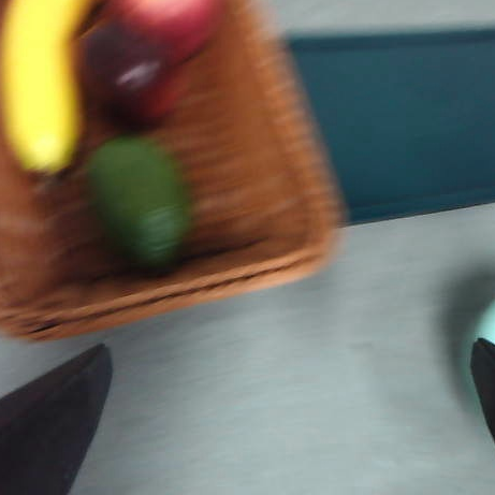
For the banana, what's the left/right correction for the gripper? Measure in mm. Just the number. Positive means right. -149
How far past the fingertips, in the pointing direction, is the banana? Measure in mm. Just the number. 197
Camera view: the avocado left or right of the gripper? left
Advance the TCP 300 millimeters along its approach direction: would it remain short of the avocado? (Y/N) N
